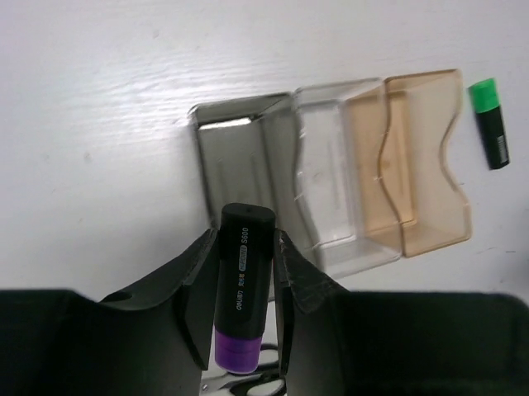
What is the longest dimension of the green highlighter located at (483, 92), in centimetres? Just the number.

10.4

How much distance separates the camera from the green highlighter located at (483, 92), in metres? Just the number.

0.360

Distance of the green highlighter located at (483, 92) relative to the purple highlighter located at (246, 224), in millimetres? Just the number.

365

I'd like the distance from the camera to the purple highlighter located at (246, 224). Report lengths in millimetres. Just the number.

139

